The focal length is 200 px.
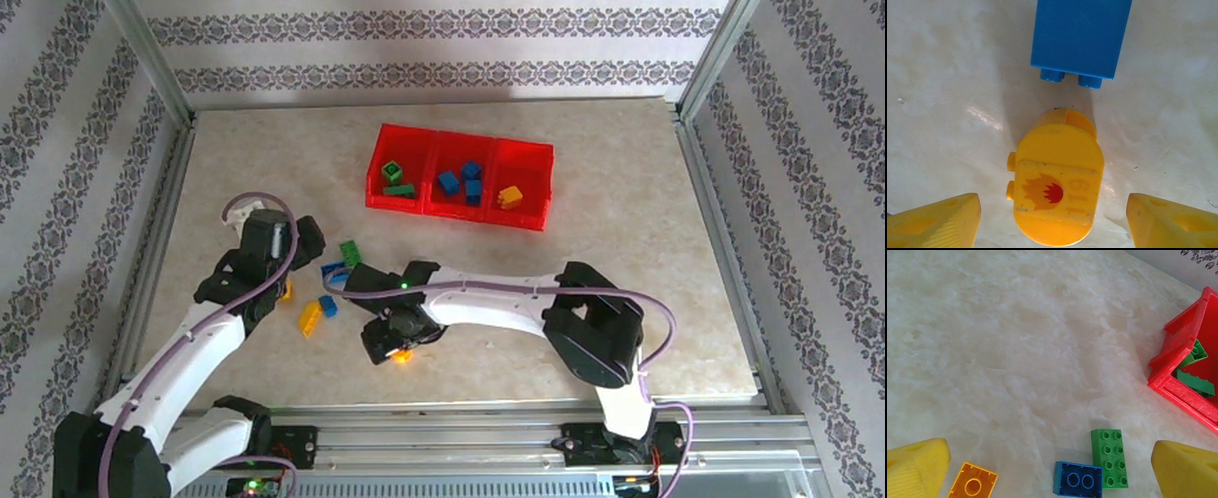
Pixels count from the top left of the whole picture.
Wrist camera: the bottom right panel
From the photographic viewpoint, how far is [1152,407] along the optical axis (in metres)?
0.29

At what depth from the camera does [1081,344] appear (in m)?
0.30

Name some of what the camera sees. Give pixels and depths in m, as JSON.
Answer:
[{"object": "green brick", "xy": [1109, 457], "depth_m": 0.228}, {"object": "blue brick", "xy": [1078, 479], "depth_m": 0.209}, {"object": "orange brick", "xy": [972, 486], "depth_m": 0.170}]

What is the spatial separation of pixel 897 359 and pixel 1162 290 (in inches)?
18.53

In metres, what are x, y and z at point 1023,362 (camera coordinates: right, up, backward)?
(-0.035, 0.017, -0.269)

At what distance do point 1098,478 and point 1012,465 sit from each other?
9.2 centimetres

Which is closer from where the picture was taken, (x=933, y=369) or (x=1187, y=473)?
(x=1187, y=473)

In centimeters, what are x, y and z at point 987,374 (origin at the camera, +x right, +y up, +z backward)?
(-7.6, 0.1, -25.0)

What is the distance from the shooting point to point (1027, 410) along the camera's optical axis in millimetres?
245

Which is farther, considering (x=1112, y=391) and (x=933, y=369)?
(x=1112, y=391)

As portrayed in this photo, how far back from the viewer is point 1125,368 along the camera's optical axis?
308mm

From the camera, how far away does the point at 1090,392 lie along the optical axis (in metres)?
0.28

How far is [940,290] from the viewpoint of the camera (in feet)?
0.92

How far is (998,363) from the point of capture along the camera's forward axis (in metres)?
0.26

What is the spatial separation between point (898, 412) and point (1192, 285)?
1.922 ft

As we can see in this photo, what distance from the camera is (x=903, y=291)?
10.39 inches

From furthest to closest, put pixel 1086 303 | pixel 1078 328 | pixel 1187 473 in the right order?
1. pixel 1086 303
2. pixel 1078 328
3. pixel 1187 473

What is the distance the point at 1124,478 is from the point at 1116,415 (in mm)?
80
